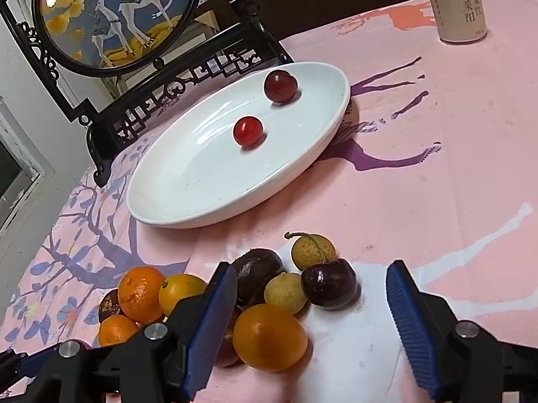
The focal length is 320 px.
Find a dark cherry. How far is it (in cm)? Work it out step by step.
Position in the image: (330, 283)
Opposite edges: (305, 295), (356, 277)
Span in the image = √((356 − 305)² + (295 − 277)²) = 54 px
True span ≈ 2.8 cm
Distance from the camera = focal length × true span / span in the image = 320 × 2.8 / 54 = 16.6 cm
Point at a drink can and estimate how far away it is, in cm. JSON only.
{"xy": [456, 5], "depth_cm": 29.8}
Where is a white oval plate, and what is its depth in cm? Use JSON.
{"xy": [193, 185], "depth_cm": 31.3}
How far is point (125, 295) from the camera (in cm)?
19.9
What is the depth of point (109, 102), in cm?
134.2
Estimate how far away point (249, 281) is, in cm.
17.3
